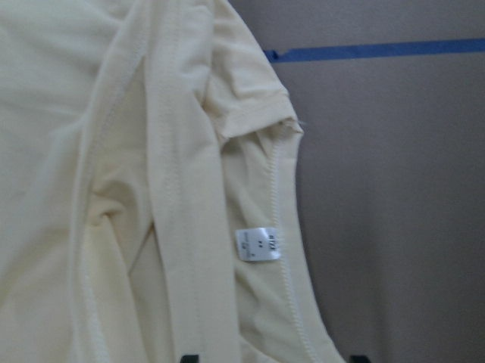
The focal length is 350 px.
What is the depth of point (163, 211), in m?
0.22
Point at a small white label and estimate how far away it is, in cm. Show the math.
Pixel: (258, 245)
Endpoints: (237, 246), (277, 242)
Apparent size = √((277 - 237)² + (246 - 242)²) = 40 px
Real size ≈ 2.5 cm
Distance = focal length · real size / apparent size = 350 · 2.5 / 40 = 21.9 cm
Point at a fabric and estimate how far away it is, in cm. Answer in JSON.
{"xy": [150, 130], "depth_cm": 23.4}
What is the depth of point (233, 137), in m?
0.24
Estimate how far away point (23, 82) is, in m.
0.26
